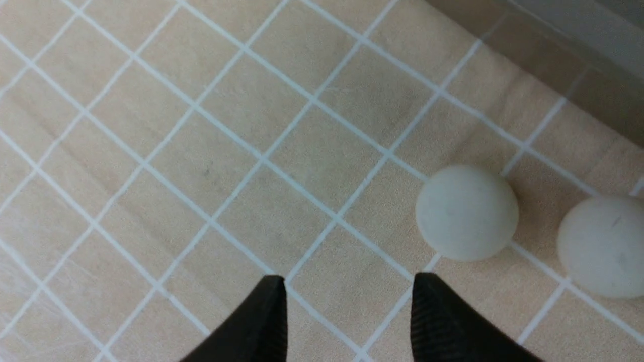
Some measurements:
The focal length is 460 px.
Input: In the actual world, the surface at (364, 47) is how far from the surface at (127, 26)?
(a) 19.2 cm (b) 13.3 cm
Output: b
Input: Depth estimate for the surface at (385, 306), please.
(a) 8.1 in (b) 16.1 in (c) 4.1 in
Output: a
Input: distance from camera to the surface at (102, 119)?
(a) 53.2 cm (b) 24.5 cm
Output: b
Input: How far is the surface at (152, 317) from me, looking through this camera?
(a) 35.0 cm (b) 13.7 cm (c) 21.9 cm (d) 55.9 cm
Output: c
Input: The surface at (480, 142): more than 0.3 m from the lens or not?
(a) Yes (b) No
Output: b
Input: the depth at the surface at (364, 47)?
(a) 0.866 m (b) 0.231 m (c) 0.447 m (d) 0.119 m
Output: b
